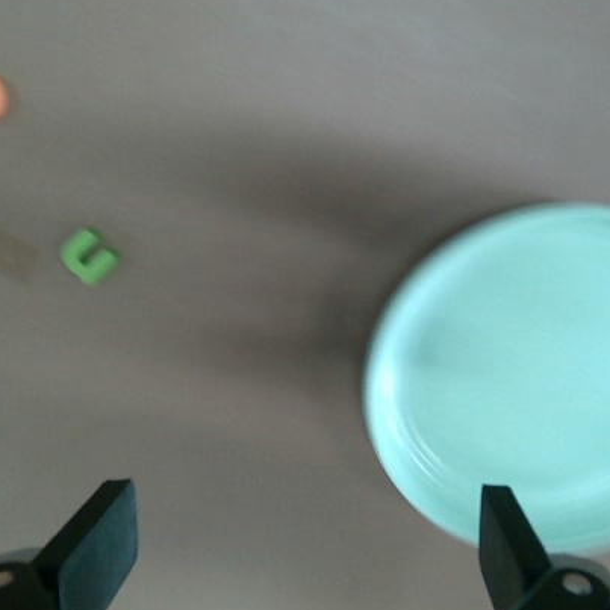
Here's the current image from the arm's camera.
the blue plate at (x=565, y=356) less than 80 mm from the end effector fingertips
Nope.
